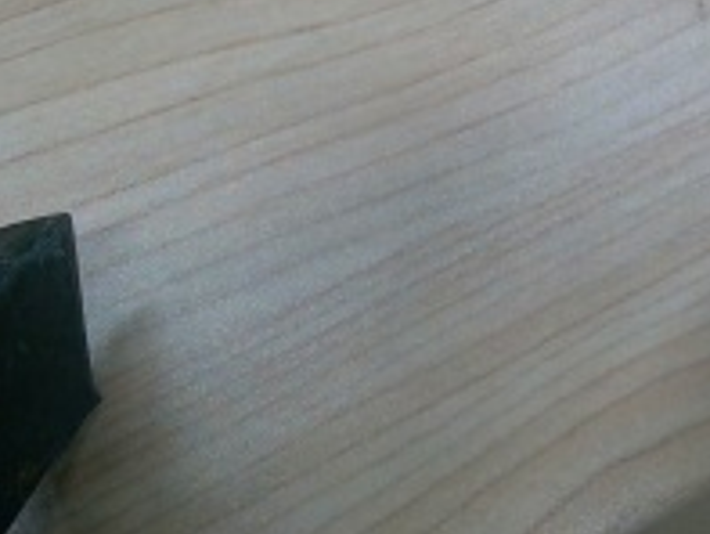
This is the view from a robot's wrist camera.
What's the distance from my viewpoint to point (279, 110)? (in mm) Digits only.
114

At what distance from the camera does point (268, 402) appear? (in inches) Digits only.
3.9

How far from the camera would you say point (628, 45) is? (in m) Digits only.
0.116

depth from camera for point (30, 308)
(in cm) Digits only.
7.7

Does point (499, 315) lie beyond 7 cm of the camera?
yep

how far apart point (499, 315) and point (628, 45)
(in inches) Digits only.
1.9

